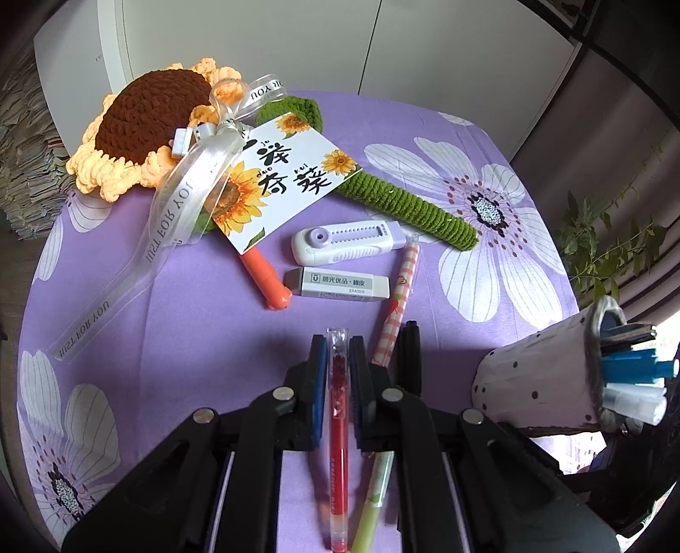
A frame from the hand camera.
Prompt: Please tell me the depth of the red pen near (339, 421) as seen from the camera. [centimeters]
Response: 10.9 centimeters

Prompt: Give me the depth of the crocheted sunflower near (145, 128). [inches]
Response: 5.6 inches

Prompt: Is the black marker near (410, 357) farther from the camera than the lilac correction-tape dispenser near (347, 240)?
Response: no

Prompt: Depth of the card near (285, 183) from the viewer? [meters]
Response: 0.169 meters

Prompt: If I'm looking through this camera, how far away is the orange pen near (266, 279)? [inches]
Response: 6.0 inches

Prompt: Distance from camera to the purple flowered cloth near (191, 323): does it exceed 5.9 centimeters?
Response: yes

